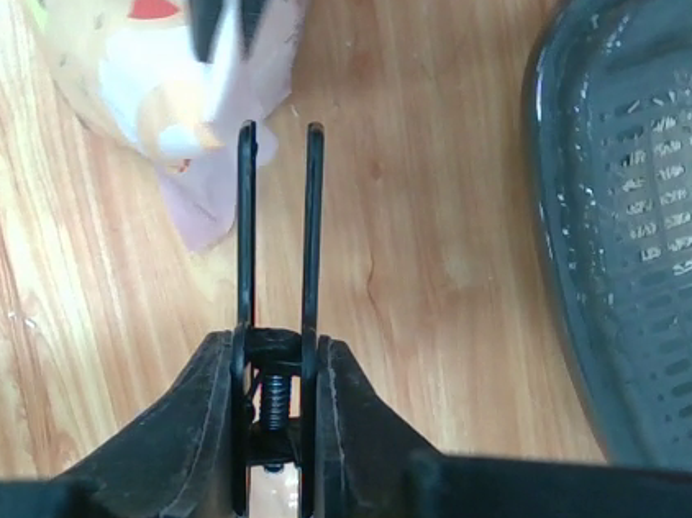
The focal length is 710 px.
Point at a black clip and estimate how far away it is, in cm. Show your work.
Location: (276, 351)
Opposite edges: (233, 350), (317, 352)
Size in the image = sqrt((317 - 233)**2 + (352 - 350)**2) = 84 px
Physical size ~ 1.5 cm
Distance from the camera = focal length * physical size / size in the image = 710 * 1.5 / 84 = 12.7 cm
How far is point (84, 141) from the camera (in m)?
0.354
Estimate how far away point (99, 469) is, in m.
0.081
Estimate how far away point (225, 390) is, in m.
0.112
